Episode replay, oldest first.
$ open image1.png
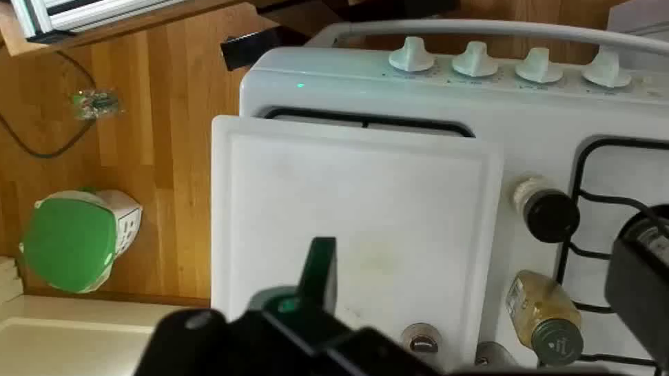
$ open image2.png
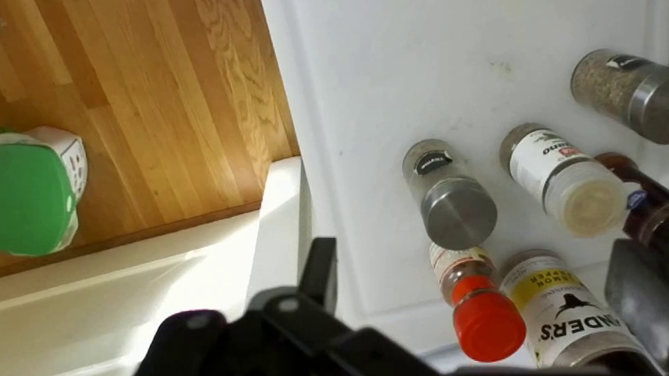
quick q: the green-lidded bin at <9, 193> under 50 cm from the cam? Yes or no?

no

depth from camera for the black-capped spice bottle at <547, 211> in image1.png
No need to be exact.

approx. 45 cm

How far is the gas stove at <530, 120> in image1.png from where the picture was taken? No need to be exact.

approx. 50 cm

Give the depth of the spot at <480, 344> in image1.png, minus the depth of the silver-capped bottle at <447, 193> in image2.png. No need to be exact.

25 cm

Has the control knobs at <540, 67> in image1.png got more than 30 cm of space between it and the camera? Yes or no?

yes

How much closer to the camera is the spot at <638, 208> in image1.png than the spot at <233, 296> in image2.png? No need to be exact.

60 cm

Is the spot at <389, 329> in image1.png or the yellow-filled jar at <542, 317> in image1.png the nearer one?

the yellow-filled jar at <542, 317> in image1.png

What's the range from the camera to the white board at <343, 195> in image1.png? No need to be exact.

approx. 50 cm

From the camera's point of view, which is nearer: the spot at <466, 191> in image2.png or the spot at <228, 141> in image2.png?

the spot at <466, 191> in image2.png

